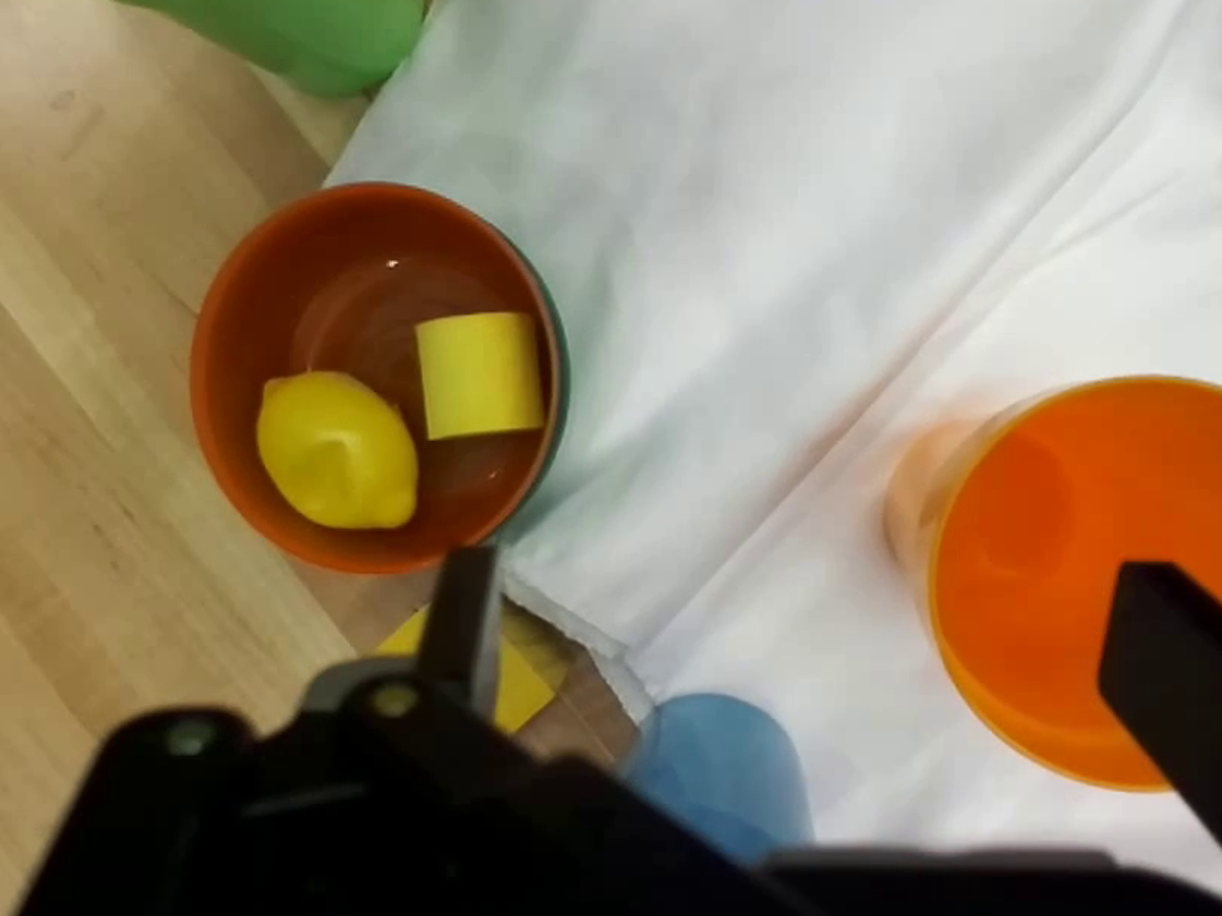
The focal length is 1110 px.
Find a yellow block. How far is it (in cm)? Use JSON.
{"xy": [526, 680], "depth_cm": 35.5}
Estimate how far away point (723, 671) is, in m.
0.39
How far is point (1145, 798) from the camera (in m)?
0.38
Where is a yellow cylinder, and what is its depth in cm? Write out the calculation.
Position in the image: (480, 376)
Opposite edges: (473, 313), (486, 435)
Span in pixels = sqrt((486 - 473)^2 + (435 - 313)^2) = 123 px
Actual span ≈ 3.8 cm
Distance = focal length * actual span / span in pixels = 1110 * 3.8 / 123 = 34.3 cm
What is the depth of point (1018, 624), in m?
0.37
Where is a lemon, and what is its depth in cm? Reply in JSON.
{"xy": [335, 451], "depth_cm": 34.4}
